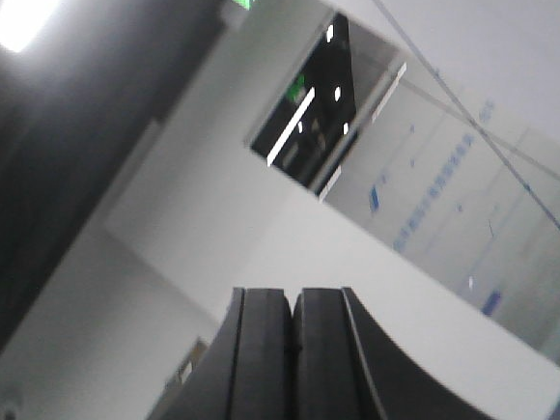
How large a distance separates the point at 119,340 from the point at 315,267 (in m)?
1.45

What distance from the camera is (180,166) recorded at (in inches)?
119.63

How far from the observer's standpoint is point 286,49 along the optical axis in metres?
2.91

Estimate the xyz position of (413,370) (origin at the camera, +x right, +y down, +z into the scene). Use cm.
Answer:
(2.3, 2.8, 8.4)

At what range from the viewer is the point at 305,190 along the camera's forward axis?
2811mm

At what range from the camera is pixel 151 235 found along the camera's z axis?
121.10 inches

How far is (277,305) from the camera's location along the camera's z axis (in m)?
0.11

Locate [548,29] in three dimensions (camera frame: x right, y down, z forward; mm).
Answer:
(436, -293, 761)

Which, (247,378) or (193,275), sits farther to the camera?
(193,275)

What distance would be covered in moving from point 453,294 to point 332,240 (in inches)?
34.48

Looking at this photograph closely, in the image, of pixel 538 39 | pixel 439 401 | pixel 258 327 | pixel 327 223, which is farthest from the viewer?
pixel 327 223

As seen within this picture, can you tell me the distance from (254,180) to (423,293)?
4.176ft

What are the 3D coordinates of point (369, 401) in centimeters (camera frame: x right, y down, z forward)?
(1.4, 3.1, 7.8)

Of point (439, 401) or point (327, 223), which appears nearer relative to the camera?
point (439, 401)

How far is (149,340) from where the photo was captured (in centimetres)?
318.8

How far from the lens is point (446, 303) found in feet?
9.73

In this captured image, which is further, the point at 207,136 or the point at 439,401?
the point at 207,136

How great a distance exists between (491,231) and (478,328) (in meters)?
0.62

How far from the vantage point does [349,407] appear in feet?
0.26

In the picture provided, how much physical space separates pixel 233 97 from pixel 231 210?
71.7 centimetres

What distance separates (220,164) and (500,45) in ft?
7.01

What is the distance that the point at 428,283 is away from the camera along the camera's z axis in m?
3.01

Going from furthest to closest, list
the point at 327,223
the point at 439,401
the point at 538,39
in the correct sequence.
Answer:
the point at 327,223 → the point at 538,39 → the point at 439,401
